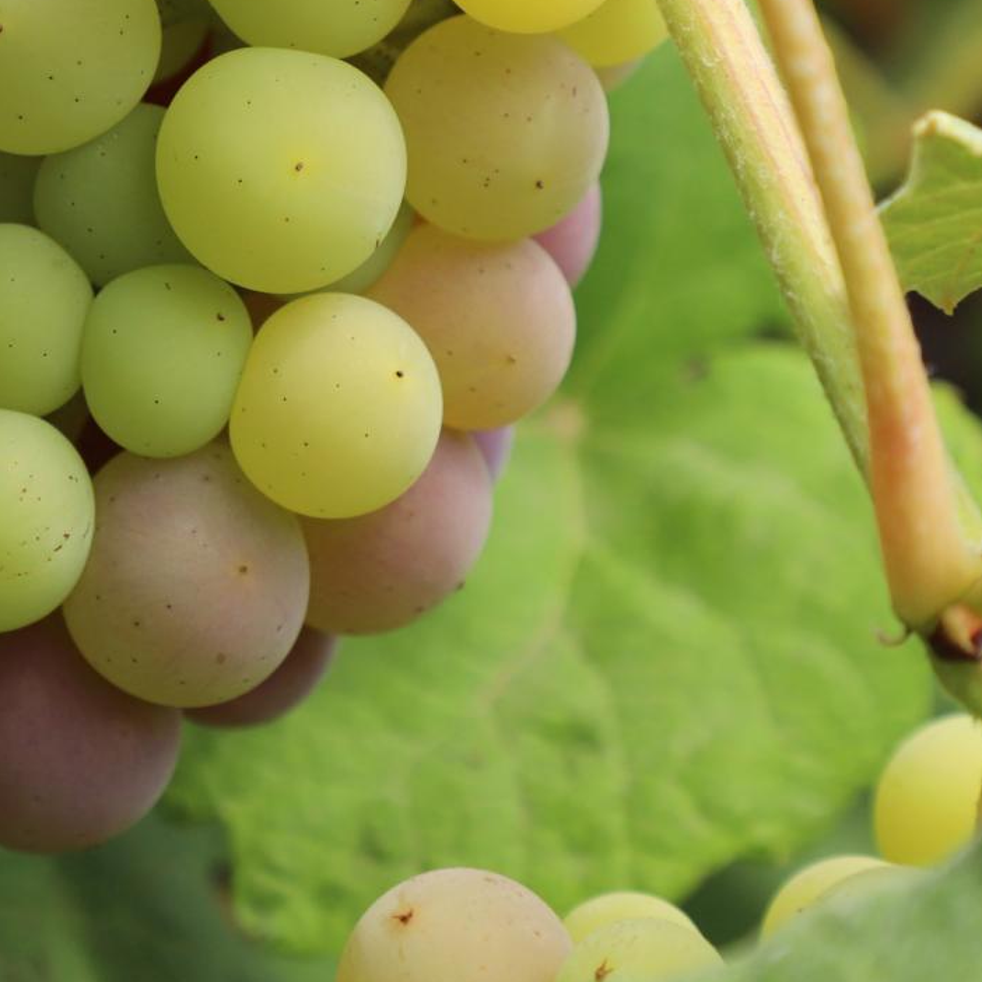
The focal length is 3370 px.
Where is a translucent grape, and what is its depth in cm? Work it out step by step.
Location: (188, 581)
Endpoints: (188, 707), (190, 452)
Span in the image = sqrt((190 - 188)^2 + (707 - 452)^2) = 255 px
Physical span: about 1.7 cm
Distance = focal length * physical span / span in the image = 3370 * 1.7 / 255 = 22.5 cm
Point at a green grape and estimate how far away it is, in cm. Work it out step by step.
Location: (280, 168)
Endpoints: (178, 95), (379, 241)
Span in the image = sqrt((379 - 178)^2 + (241 - 95)^2) = 248 px
Physical span: about 1.6 cm
Distance = focal length * physical span / span in the image = 3370 * 1.6 / 248 = 21.7 cm
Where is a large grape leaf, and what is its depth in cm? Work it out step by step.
Location: (606, 609)
Endpoints: (333, 940), (771, 291)
Span in the image = sqrt((771 - 333)^2 + (940 - 291)^2) = 783 px
Physical span: about 6.9 cm
Distance = focal length * physical span / span in the image = 3370 * 6.9 / 783 = 29.7 cm
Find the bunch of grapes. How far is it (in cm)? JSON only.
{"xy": [132, 246], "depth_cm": 22.7}
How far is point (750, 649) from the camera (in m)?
0.299
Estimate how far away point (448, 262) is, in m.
0.232
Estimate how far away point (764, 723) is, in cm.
29.3
